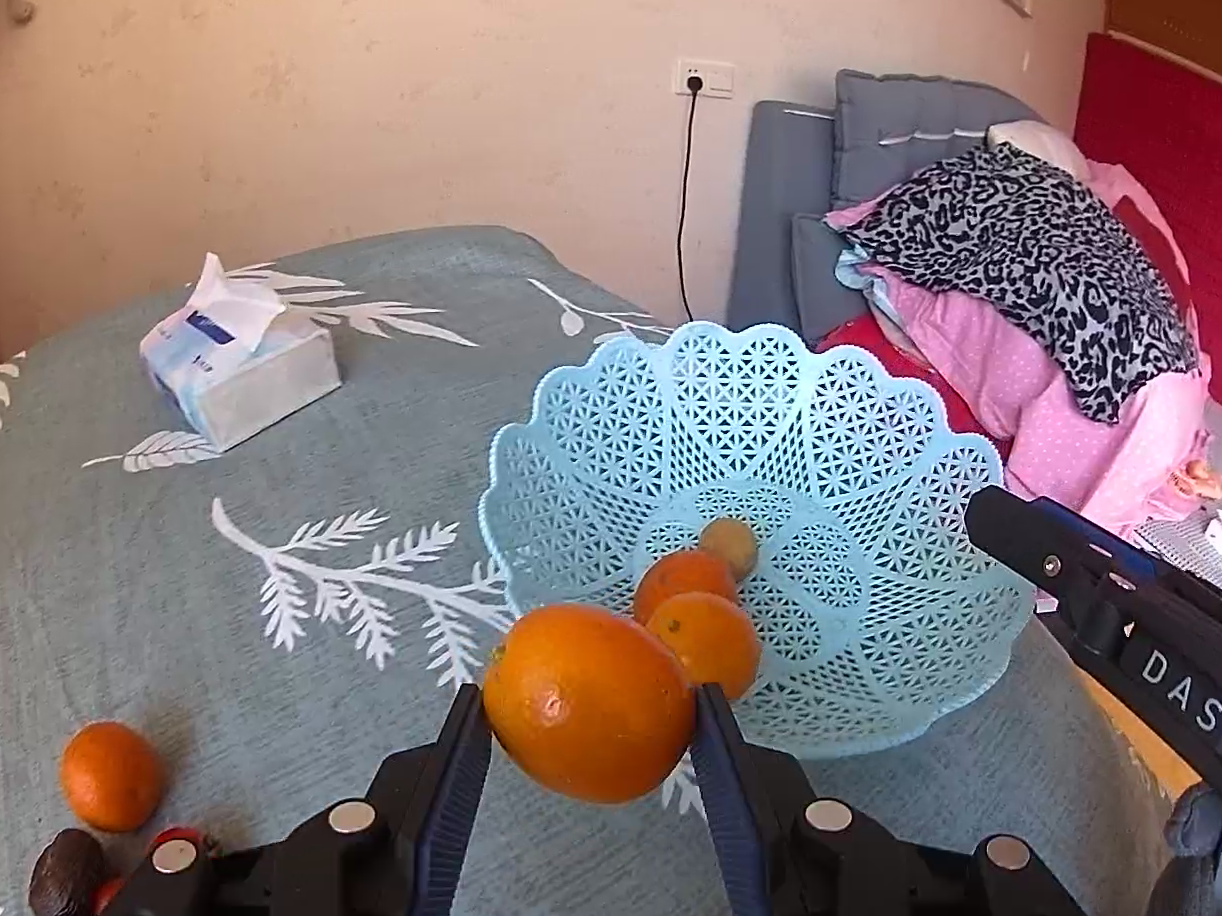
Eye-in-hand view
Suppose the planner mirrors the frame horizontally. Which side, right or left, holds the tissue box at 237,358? Right.
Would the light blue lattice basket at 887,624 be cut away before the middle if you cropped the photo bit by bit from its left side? No.
